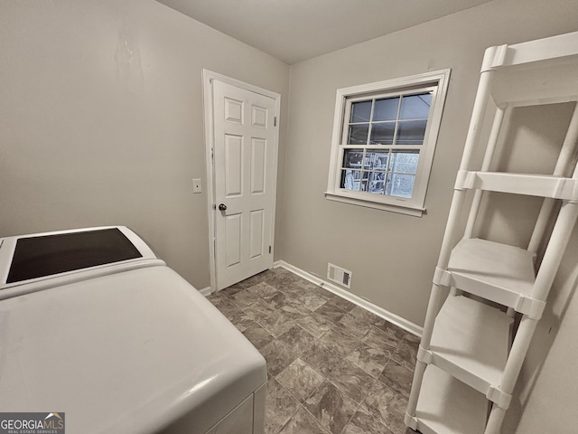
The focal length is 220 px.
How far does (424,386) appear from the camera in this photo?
4.41ft

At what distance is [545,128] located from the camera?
1229 millimetres

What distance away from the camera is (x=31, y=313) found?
593 millimetres

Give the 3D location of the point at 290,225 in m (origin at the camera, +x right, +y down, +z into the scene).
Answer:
(0.02, 0.11, 2.76)

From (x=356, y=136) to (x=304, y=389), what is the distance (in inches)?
81.0

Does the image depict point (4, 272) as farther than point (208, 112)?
No

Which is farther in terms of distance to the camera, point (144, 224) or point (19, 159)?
point (144, 224)

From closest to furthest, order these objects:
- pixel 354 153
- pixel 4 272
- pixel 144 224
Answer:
pixel 4 272
pixel 144 224
pixel 354 153

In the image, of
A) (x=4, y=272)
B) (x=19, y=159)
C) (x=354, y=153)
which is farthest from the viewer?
(x=354, y=153)

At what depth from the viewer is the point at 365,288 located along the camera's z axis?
2.15 meters

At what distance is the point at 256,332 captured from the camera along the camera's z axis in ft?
5.91

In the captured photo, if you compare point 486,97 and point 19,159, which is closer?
point 486,97

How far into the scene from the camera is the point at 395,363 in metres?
1.57

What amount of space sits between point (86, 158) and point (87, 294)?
1.17 m

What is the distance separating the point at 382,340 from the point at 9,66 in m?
2.88

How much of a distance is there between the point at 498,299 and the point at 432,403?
2.67ft

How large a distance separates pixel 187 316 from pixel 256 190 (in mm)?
1903

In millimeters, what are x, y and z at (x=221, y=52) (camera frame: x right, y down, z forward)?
(-569, -1387, 1877)

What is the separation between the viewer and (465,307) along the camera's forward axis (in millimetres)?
1372

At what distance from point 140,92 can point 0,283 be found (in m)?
1.39

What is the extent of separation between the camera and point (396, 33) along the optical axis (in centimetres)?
169

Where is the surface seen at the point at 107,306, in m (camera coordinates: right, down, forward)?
(-0.52, 0.26, 0.64)

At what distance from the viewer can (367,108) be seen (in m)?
2.03
